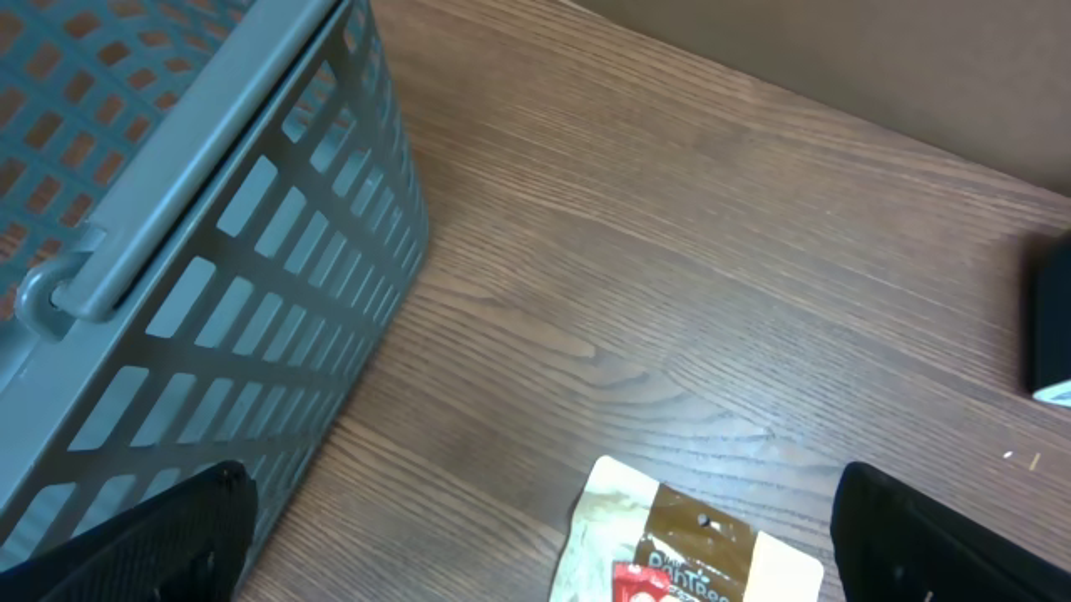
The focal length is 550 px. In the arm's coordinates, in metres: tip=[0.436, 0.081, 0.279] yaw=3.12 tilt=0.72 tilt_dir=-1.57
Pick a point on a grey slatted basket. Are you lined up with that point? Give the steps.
Grey slatted basket: pixel (199, 218)
Going straight down, the gripper lands at: (544, 462)
Error right in the picture: about -0.092 m
Error up in the picture: about 0.068 m
Picture right, in the arm's axes = (cos(yaw), sin(yaw)) = (cos(3.12), sin(3.12)) = (-1.000, 0.022)
Picture up, in the arm's axes = (-sin(yaw), cos(yaw)) = (-0.022, -1.000)
Move = error right * picture right + error up * picture up = -0.092 * (-1.000, 0.022) + 0.068 * (-0.022, -1.000) = (0.091, -0.070) m
Goal = tip + move = (0.436, 0.081) + (0.091, -0.070) = (0.527, 0.011) m
Length of the move = sqrt(0.091^2 + (-0.070)^2) = 0.115 m
Lined up (within 0.02 m)? 0.115 >= 0.02, so no
